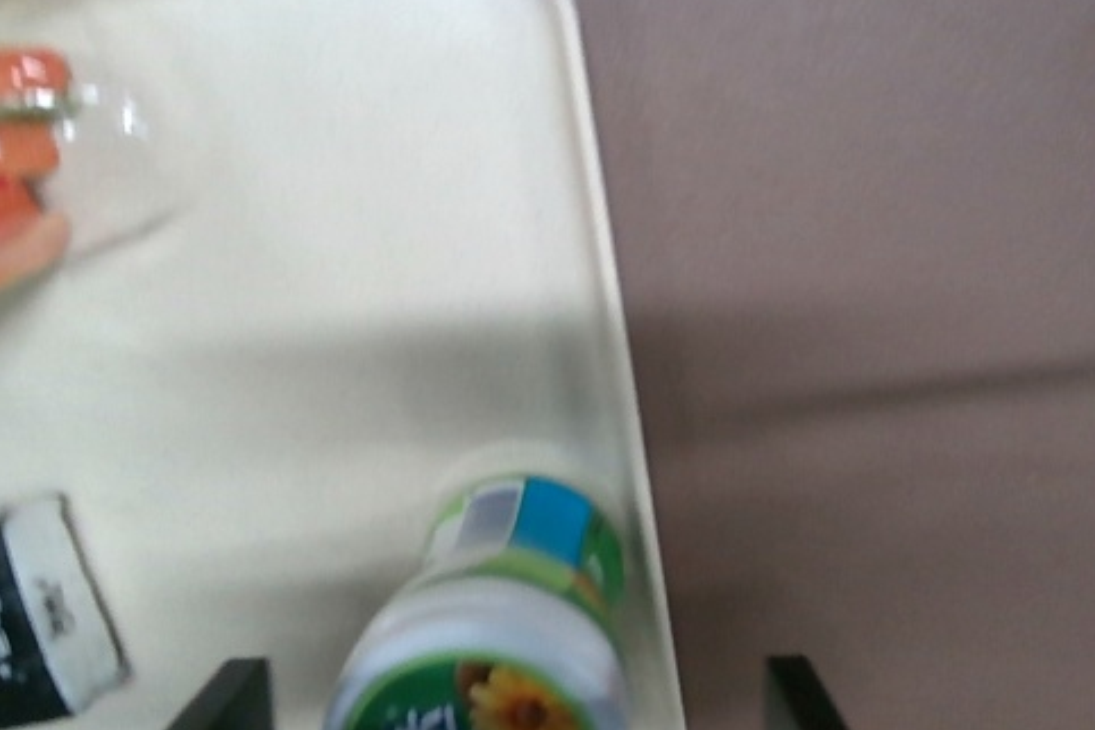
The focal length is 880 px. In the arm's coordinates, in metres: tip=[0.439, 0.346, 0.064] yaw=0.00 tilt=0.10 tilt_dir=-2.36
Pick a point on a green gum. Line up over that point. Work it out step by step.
Green gum: at (490, 719)
Where the gripper would land: (526, 668)
Error right in the image ≈ -0.005 m
Error up in the image ≈ -0.004 m
Image right, in the arm's axes = (cos(yaw), sin(yaw)) = (cos(0.00), sin(0.00)) = (1.000, 0.000)
Image up, in the arm's axes = (-sin(yaw), cos(yaw)) = (0.000, 1.000)
Move = error right · image right + error up · image up = -0.005 · (1.000, 0.000) + (-0.004) · (0.000, 1.000) = (-0.005, -0.004) m
New position = tip + move = (0.439, 0.346) + (-0.005, -0.004) = (0.434, 0.342) m
Length of the move = √((-0.005)² + (-0.004)²) = 0.006 m
Lined up to begin with (within 0.02 m)? 0.006 < 0.02, so yes
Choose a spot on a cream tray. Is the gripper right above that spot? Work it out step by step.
Cream tray: at (300, 277)
Where the gripper would land: (526, 668)
Error right in the image ≈ -0.064 m
Error up in the image ≈ 0.063 m
Image right, in the arm's axes = (cos(yaw), sin(yaw)) = (cos(0.00), sin(0.00)) = (1.000, 0.000)
Image up, in the arm's axes = (-sin(yaw), cos(yaw)) = (0.000, 1.000)
Move = error right · image right + error up · image up = -0.064 · (1.000, 0.000) + 0.063 · (0.000, 1.000) = (-0.064, 0.063) m
New position = tip + move = (0.439, 0.346) + (-0.064, 0.063) = (0.375, 0.409) m
Length of the move = √((-0.064)² + 0.063²) = 0.090 m
Lined up (within 0.02 m)? 0.090 ≥ 0.02, so no
